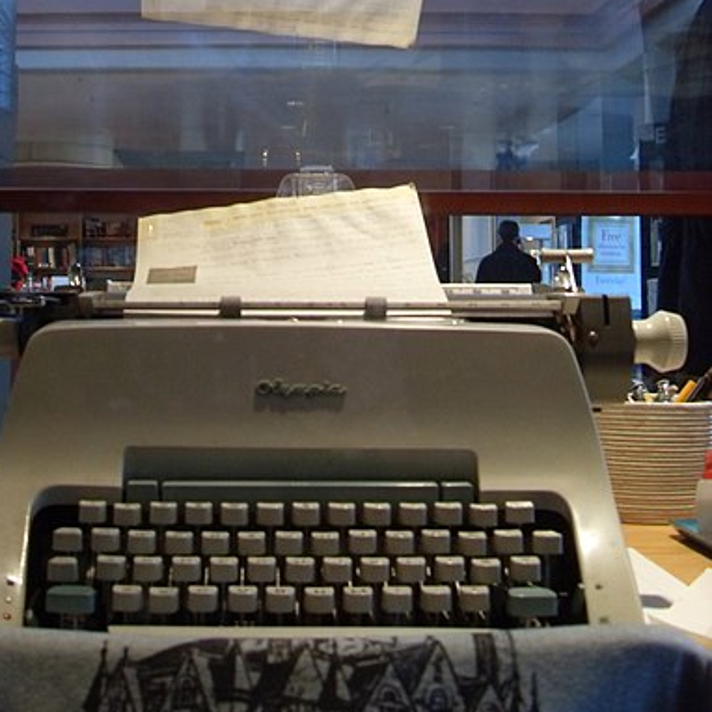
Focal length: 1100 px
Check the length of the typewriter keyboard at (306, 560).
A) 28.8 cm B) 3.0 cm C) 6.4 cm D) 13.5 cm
A
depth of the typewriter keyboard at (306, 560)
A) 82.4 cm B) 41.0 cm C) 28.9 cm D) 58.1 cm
D
